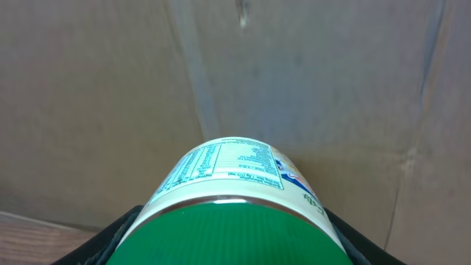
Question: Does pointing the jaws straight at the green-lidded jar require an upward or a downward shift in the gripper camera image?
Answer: Up.

